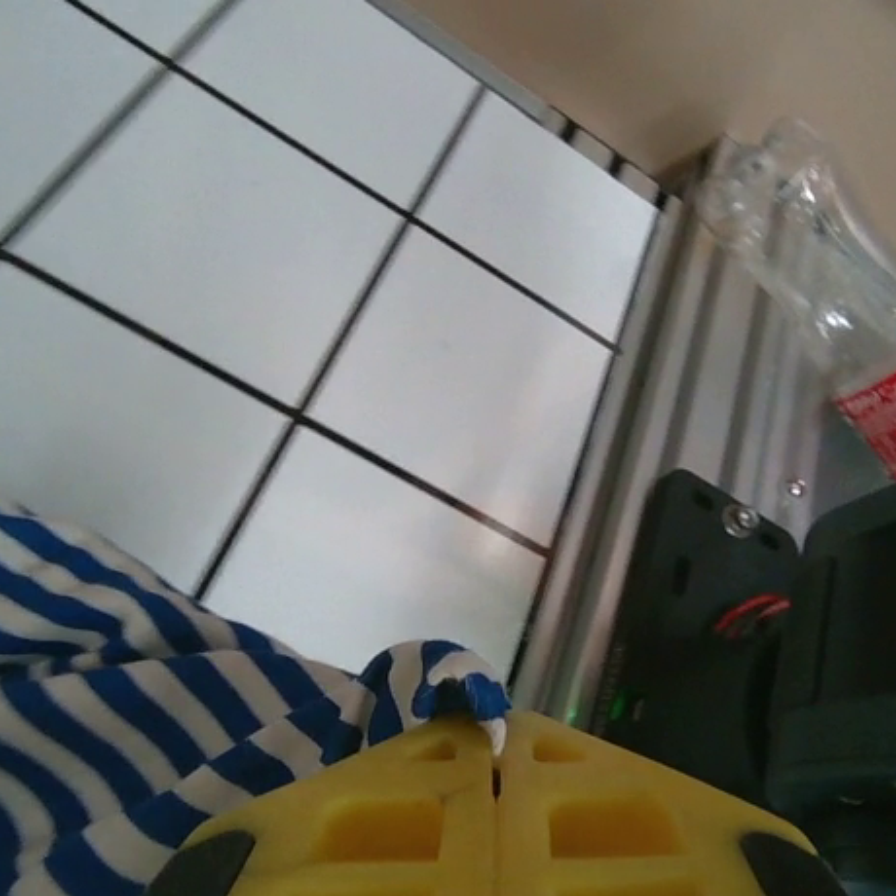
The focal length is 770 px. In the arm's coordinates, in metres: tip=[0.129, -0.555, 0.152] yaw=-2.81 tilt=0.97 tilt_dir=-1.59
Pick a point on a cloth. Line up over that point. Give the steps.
Cloth: pixel (59, 711)
Where the gripper would land: (251, 788)
Gap right in the picture ~ -0.050 m
Gap up in the picture ~ 0.014 m
Picture right, in the arm's axes = (cos(yaw), sin(yaw)) = (cos(-2.81), sin(-2.81)) = (-0.946, -0.326)
Picture up, in the arm's axes = (-sin(yaw), cos(yaw)) = (0.326, -0.946)
Move = gap right * picture right + gap up * picture up = -0.050 * (-0.946, -0.326) + 0.014 * (0.326, -0.946) = (0.052, 0.003) m
Goal = tip + move = (0.129, -0.555) + (0.052, 0.003) = (0.181, -0.552) m
Distance to move = sqrt(0.052**2 + 0.003**2) = 0.052 m
Already lined up (within 0.02 m)? 0.052 >= 0.02, so no
